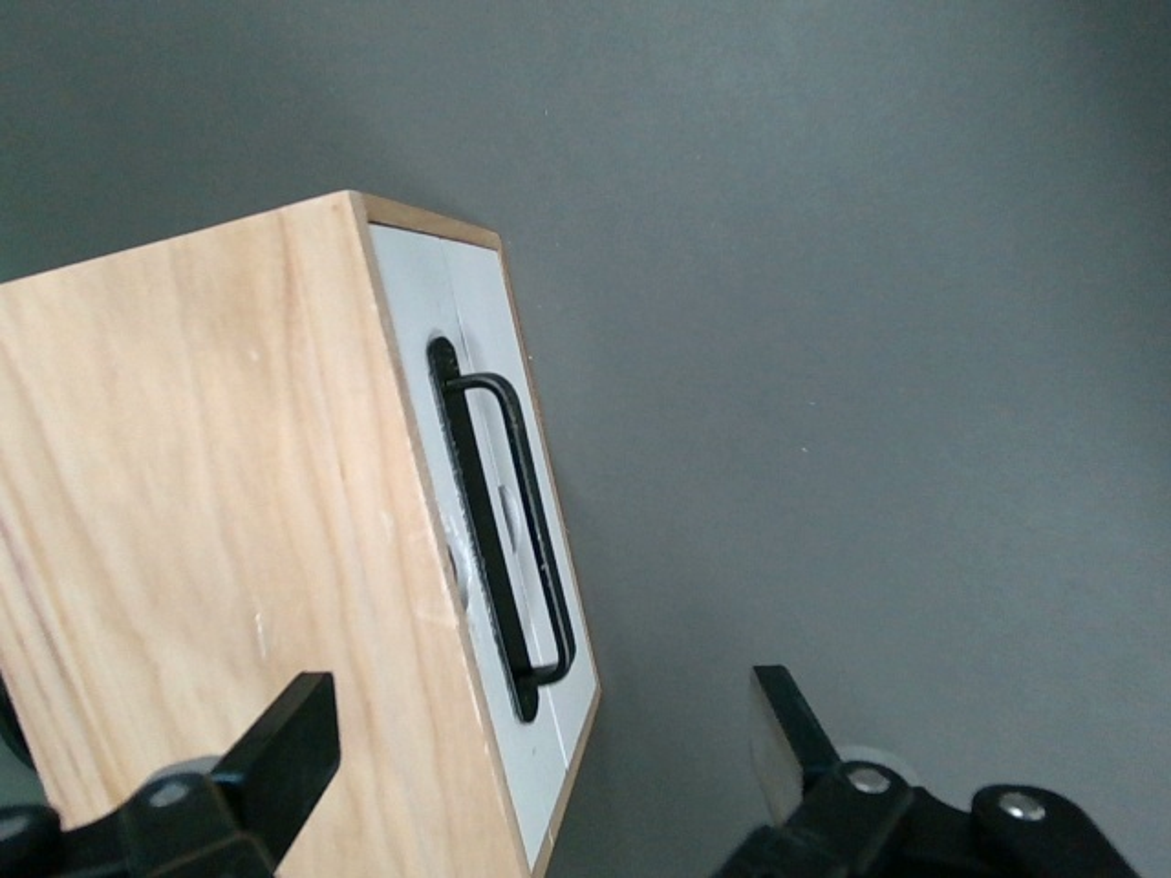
So how long's the drawer handle seen at (449, 379)? (Unit: mm) Number only.
=> 166
